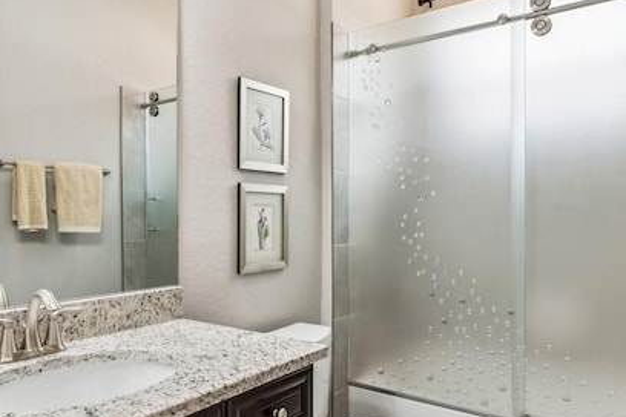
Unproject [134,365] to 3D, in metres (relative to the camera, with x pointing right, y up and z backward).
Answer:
(-0.41, -0.36, -1.06)

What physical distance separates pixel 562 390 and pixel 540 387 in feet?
0.23

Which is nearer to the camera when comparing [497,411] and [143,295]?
[143,295]

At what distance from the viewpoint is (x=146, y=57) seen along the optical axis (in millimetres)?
1389

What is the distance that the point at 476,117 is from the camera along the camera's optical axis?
198 cm

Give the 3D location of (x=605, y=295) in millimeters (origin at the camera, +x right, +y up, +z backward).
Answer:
(1050, -315, -1764)

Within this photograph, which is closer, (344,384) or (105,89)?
(105,89)

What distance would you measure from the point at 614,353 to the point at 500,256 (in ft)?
1.64

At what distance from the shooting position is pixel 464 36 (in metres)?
2.01

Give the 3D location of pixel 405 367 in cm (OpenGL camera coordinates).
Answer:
(40, -70, -209)

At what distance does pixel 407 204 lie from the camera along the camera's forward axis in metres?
2.11

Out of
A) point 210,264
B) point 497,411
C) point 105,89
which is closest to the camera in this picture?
point 105,89

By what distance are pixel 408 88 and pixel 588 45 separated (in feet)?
2.20

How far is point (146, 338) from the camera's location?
1195 millimetres

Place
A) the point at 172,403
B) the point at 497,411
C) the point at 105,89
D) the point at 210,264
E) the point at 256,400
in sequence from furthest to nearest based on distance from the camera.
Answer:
the point at 497,411
the point at 210,264
the point at 105,89
the point at 256,400
the point at 172,403

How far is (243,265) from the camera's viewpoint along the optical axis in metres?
1.67

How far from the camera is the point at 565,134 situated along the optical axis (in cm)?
185

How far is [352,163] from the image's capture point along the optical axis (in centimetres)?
224

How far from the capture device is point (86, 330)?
118 centimetres

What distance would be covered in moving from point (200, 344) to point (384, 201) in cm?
123

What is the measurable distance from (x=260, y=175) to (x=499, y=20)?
3.69ft

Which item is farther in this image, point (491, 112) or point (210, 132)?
point (491, 112)

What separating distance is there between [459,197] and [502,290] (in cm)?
41
